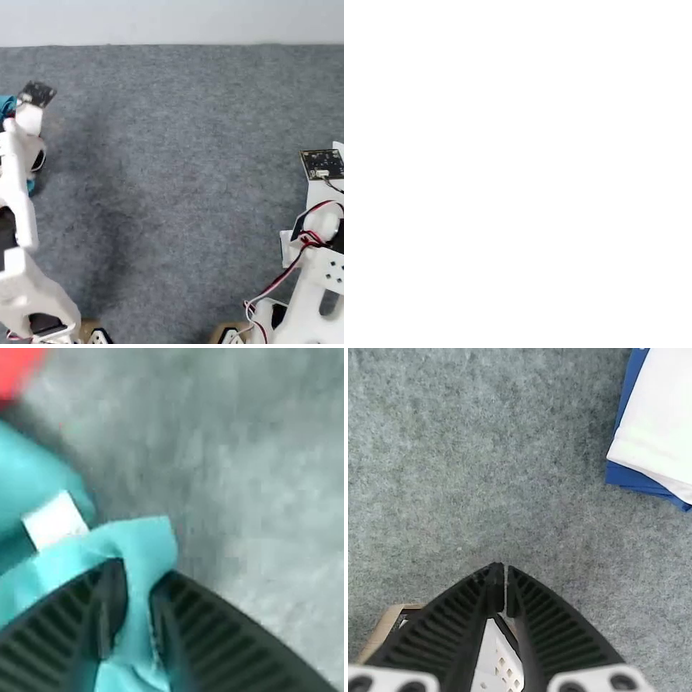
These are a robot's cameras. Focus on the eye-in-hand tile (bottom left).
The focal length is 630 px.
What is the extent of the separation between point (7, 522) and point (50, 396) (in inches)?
1.31

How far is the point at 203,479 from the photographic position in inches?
6.33

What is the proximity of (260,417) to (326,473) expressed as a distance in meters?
0.021

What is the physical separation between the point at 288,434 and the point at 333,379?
0.055 feet

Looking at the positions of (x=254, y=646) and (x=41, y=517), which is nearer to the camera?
(x=254, y=646)

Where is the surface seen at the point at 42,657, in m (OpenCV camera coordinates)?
(-0.020, 0.021, 0.102)

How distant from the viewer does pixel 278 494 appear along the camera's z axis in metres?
0.159

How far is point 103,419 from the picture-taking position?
0.522ft

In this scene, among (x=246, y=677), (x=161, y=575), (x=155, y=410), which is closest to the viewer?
(x=246, y=677)

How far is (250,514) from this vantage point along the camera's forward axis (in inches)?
6.37

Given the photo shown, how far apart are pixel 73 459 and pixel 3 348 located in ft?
0.115

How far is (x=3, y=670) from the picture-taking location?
0.321ft

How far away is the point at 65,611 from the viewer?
114mm

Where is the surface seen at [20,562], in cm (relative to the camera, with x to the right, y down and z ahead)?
(-3.9, 1.1, 16.2)

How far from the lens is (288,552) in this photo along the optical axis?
16.4 cm

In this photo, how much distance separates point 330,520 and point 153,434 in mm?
49

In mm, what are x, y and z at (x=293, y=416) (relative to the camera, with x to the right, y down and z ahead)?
(30, -25, 153)

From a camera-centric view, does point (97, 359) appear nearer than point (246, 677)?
No

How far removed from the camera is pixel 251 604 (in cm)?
17.0

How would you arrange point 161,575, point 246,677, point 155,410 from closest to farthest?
point 246,677, point 161,575, point 155,410

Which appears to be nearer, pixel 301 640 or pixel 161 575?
pixel 161 575

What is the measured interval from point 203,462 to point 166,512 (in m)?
0.017

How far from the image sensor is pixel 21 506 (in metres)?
0.152
